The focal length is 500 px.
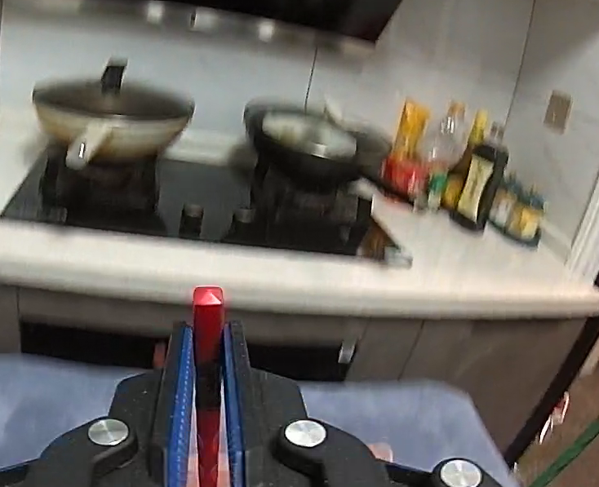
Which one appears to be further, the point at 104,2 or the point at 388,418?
the point at 104,2

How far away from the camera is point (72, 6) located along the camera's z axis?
980 mm

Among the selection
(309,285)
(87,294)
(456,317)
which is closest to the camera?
(87,294)

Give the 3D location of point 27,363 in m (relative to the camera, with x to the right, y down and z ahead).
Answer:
(-0.333, 0.158, 0.549)

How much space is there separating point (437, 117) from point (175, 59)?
0.750m

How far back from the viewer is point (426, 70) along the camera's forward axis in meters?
1.309

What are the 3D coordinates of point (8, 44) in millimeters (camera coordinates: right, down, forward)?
(-689, -481, 992)

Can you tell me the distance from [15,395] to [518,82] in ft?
4.933

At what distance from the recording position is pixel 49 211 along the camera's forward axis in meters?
0.783

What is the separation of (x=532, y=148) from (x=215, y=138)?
2.968ft

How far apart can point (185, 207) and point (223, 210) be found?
129mm

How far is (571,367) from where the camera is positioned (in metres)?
1.174

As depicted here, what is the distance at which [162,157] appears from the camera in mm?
1168

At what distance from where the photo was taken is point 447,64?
1.315m

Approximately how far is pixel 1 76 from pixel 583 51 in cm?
151.2

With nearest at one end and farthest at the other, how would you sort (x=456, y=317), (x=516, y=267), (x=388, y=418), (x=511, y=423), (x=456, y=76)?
1. (x=388, y=418)
2. (x=456, y=317)
3. (x=516, y=267)
4. (x=511, y=423)
5. (x=456, y=76)

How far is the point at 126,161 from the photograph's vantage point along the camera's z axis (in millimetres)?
942

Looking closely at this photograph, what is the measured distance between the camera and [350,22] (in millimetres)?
1095

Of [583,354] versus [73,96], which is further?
[583,354]

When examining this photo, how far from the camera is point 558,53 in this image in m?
1.210

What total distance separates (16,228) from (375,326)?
25.16 inches

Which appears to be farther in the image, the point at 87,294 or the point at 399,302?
the point at 399,302

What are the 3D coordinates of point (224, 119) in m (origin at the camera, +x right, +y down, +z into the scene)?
(-0.187, -0.313, 1.230)
